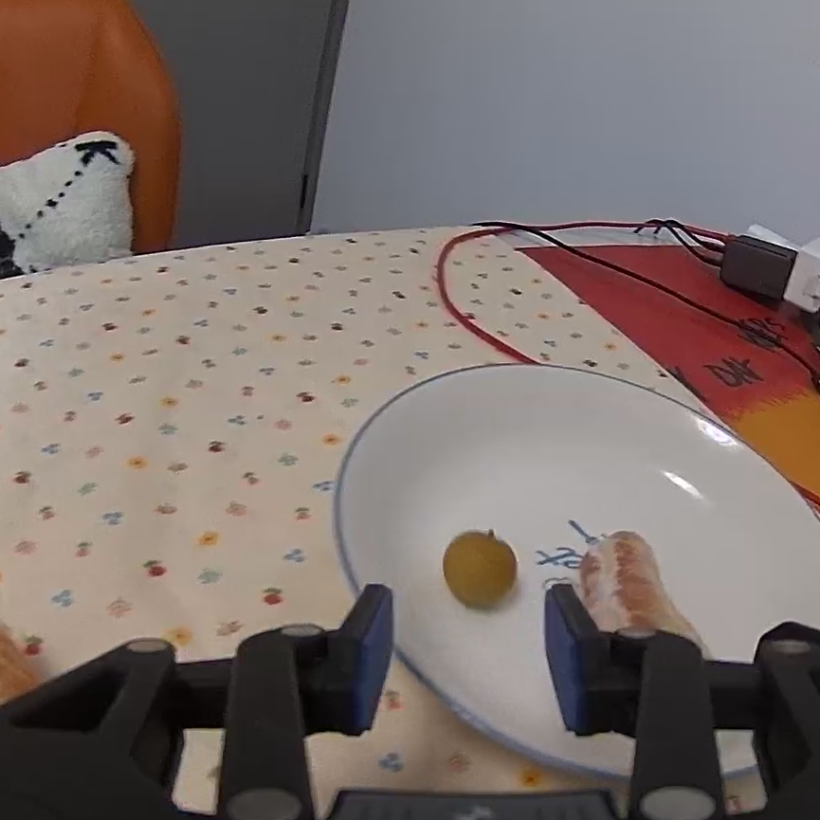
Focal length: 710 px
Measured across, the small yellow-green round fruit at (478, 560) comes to 1.1 inches.
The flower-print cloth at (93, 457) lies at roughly 10.5 inches from the camera.
